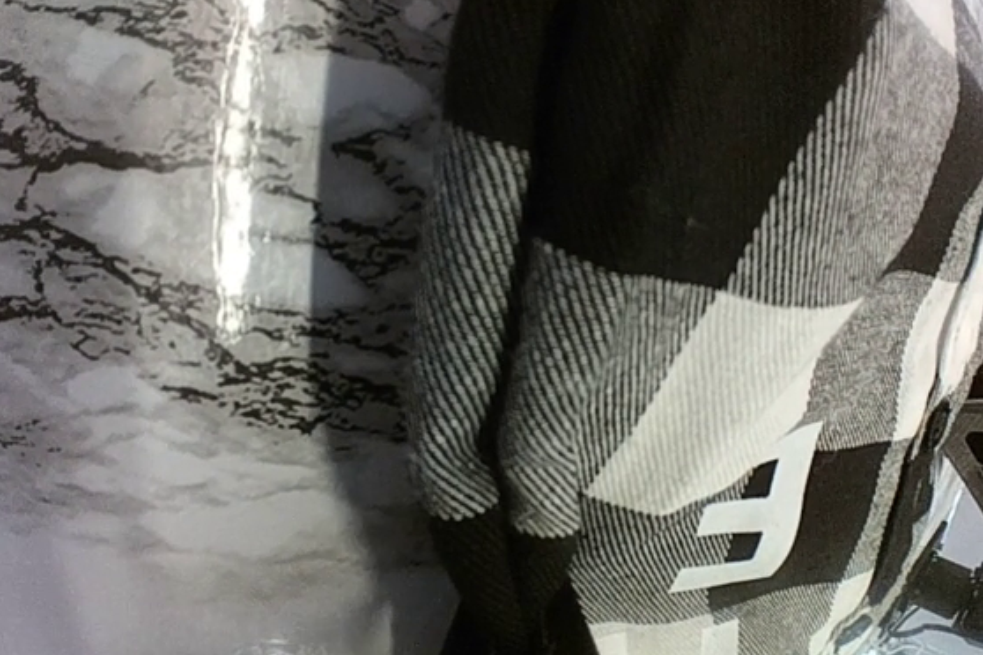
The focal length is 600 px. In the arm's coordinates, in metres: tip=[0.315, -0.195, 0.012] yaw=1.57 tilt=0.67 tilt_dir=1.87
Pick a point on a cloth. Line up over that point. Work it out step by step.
Cloth: at (635, 143)
Spot straight below the gripper: (496, 567)
Gap right in the image ≈ -0.005 m, ignoring height (the point only appears right of the landing spot because of the viewpoint)
Gap up in the image ≈ 0.073 m
Image right, in the arm's axes = (cos(yaw), sin(yaw)) = (cos(1.57), sin(1.57)) = (0.001, 1.000)
Image up, in the arm's axes = (-sin(yaw), cos(yaw)) = (-1.000, 0.001)
Move = gap right × image right + gap up × image up = -0.005 × (0.001, 1.000) + 0.073 × (-1.000, 0.001) = (-0.073, -0.005) m
New position = tip + move = (0.315, -0.195) + (-0.073, -0.005) = (0.242, -0.200) m
Length of the move = √((-0.073)² + (-0.005)²) = 0.073 m
Lined up to begin with (within 0.02 m)? 0.073 ≥ 0.02, so no
